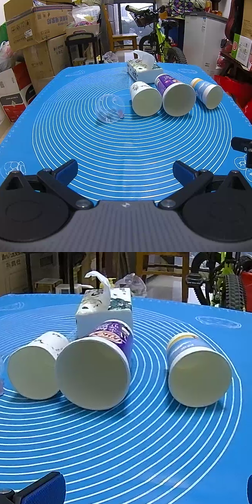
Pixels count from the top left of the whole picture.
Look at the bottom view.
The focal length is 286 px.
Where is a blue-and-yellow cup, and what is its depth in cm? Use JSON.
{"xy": [196, 372], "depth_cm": 29.3}
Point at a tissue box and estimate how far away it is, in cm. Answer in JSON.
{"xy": [106, 313], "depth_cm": 41.1}
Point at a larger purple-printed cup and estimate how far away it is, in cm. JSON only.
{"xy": [97, 366], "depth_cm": 27.5}
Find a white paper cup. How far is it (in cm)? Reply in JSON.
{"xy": [38, 366], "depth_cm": 29.0}
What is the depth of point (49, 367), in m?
0.292
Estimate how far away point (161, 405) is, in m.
0.317
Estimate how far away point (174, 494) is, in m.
0.226
